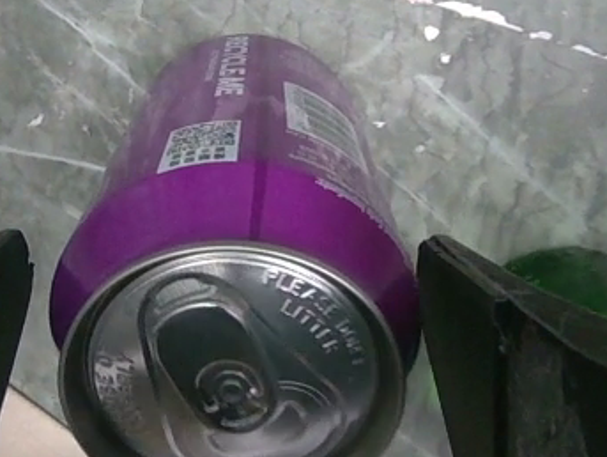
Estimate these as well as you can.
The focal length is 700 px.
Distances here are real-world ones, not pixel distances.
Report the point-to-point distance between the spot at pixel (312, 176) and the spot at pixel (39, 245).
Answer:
14.9 cm
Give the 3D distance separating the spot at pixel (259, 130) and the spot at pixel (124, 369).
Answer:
4.6 cm
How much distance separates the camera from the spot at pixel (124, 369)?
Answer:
10.9 cm
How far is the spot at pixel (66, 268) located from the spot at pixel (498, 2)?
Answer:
14.3 cm
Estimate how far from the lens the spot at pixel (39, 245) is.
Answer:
22.9 cm
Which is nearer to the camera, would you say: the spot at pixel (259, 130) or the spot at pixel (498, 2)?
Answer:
the spot at pixel (259, 130)
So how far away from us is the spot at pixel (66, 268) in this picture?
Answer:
11.0 cm
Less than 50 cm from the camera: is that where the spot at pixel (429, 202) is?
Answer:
yes
